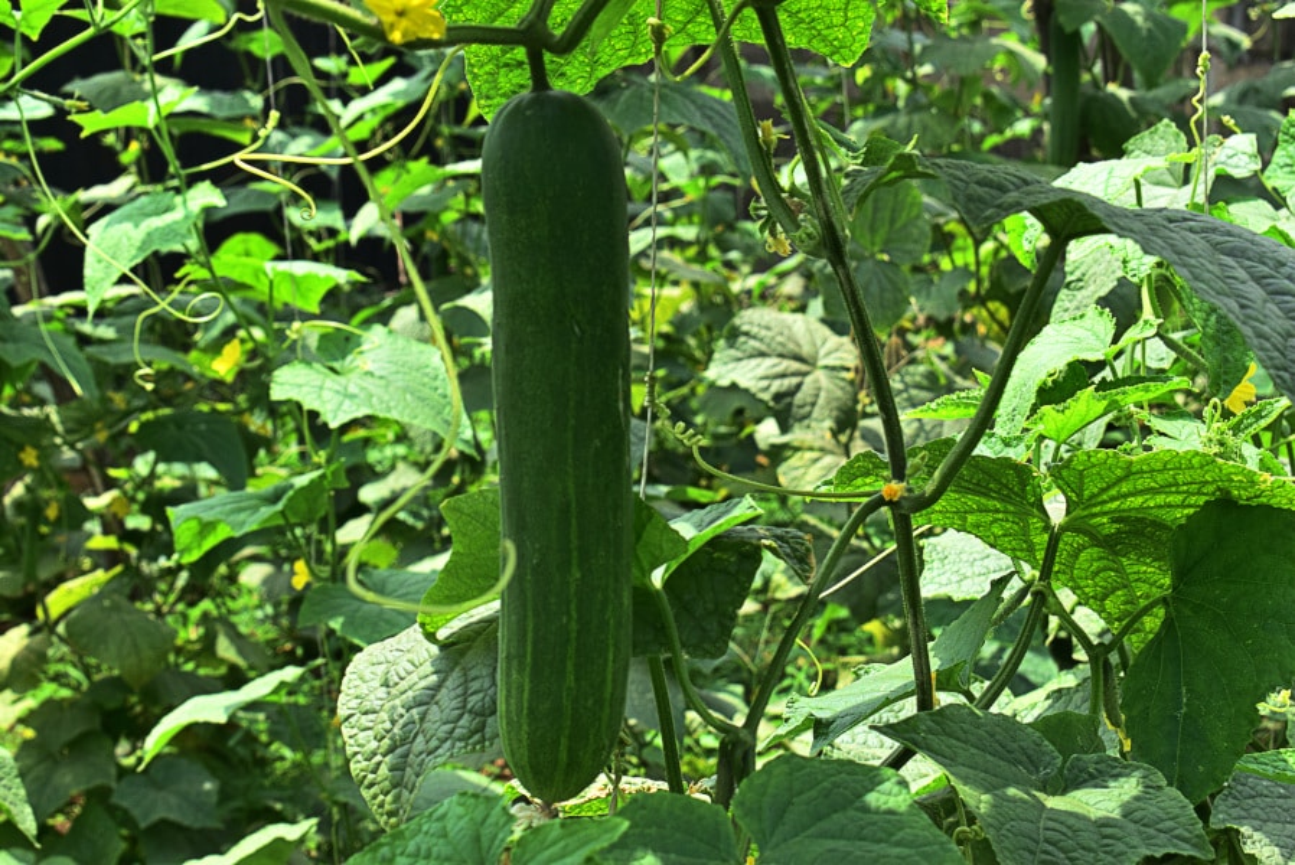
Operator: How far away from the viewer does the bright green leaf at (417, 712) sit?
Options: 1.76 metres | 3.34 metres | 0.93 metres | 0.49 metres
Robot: 0.93 metres
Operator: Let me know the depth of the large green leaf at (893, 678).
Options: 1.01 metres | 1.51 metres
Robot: 1.01 metres
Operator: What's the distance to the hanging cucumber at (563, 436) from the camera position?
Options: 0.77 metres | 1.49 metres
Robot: 0.77 metres
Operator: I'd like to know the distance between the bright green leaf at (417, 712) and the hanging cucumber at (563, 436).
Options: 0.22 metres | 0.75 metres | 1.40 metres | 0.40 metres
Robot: 0.22 metres
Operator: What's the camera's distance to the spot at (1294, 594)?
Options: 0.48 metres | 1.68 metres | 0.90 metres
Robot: 0.90 metres
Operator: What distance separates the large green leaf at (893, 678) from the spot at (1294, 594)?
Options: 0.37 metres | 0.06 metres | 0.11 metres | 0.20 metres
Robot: 0.20 metres
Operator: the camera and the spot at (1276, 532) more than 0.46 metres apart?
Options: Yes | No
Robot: Yes
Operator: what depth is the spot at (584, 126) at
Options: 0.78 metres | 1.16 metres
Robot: 0.78 metres
